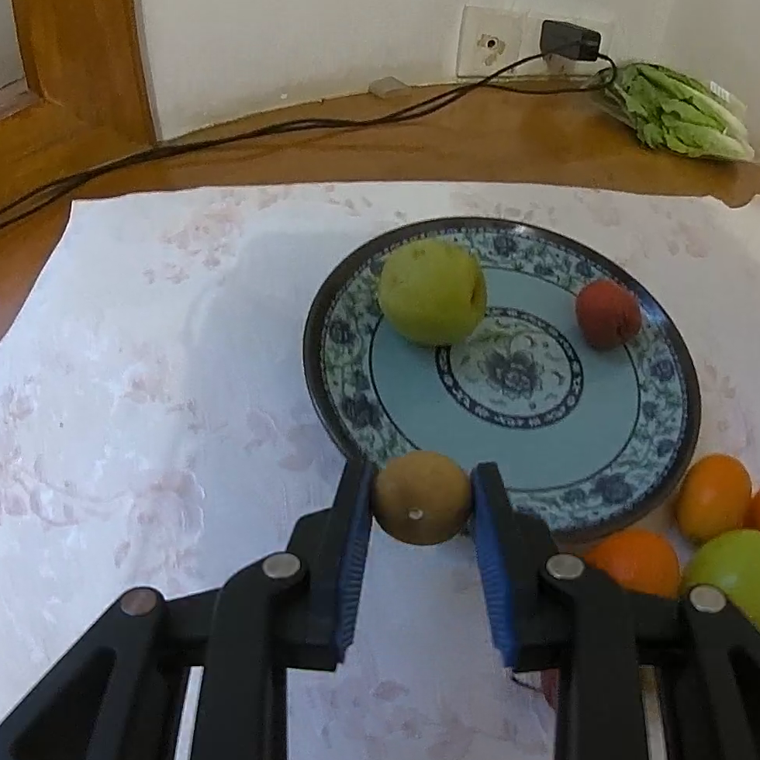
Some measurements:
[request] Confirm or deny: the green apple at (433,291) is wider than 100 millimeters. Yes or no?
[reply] No
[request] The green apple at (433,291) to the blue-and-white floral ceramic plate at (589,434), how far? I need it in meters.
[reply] About 0.09 meters, straight-line.
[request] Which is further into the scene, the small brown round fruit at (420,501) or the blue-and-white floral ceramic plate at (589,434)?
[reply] The farther one is the blue-and-white floral ceramic plate.
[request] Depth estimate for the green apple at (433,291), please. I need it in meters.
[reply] Maybe 0.18 meters.
